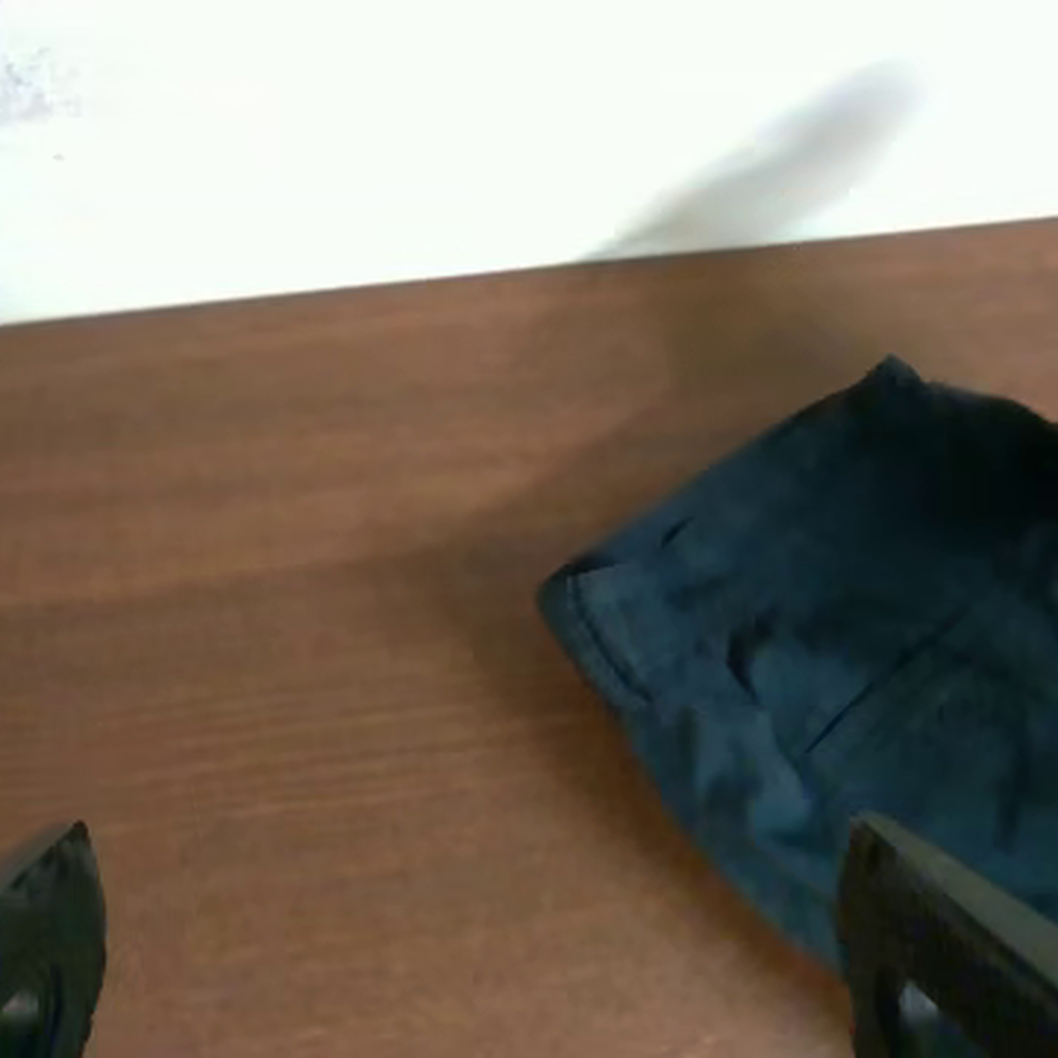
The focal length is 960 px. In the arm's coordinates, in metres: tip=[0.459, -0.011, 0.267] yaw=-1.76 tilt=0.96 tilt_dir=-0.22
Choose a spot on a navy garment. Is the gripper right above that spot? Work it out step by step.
Navy garment: pixel (889, 630)
Spot straight below the gripper: (432, 997)
Offset right in the picture ≈ 0.179 m
Offset up in the picture ≈ 0.134 m
Picture right, in the arm's axes = (cos(yaw), sin(yaw)) = (cos(-1.76), sin(-1.76)) = (-0.188, -0.982)
Picture up, in the arm's axes = (-sin(yaw), cos(yaw)) = (0.982, -0.188)
Move = offset right · picture right + offset up · picture up = 0.179 · (-0.188, -0.982) + 0.134 · (0.982, -0.188) = (0.098, -0.201) m
Goal = tip + move = (0.459, -0.011) + (0.098, -0.201) = (0.557, -0.212) m
Length of the move = √(0.098² + (-0.201)²) = 0.224 m
Lined up (within 0.02 m)? 0.224 ≥ 0.02, so no
